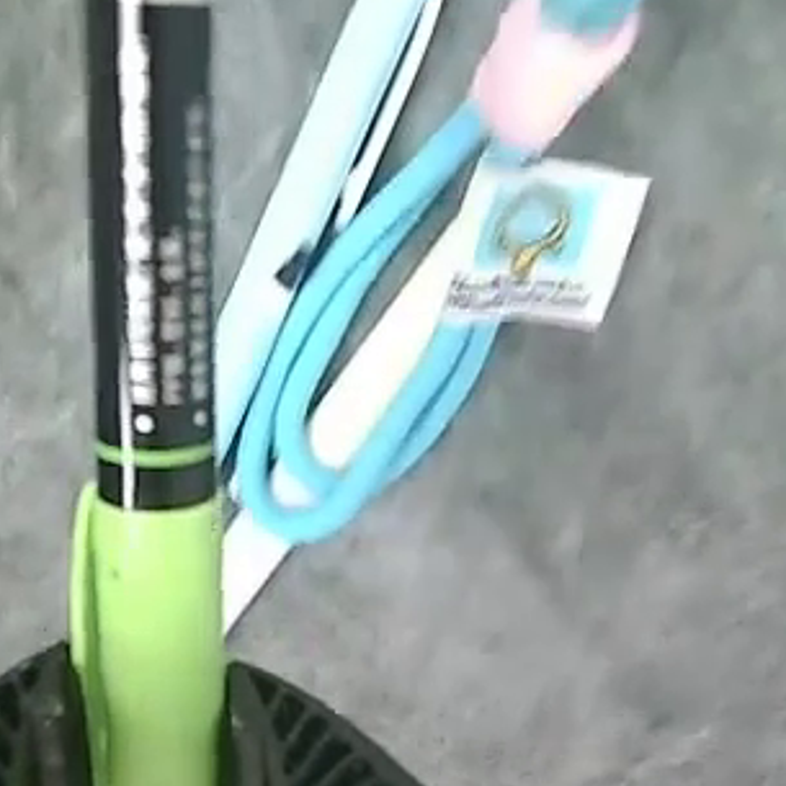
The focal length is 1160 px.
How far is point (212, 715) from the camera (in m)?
0.127
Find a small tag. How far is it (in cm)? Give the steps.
Position in the image: (547, 230)
Endpoints: (456, 235), (625, 255)
Size in the image = √((625 − 456)² + (255 − 235)²) = 170 px
Real size ≈ 3.1 cm
Depth = focal length × real size ÷ size in the image = 1160 × 3.1 ÷ 170 = 21.2 cm
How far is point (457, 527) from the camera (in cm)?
23.1
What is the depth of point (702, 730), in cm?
24.9
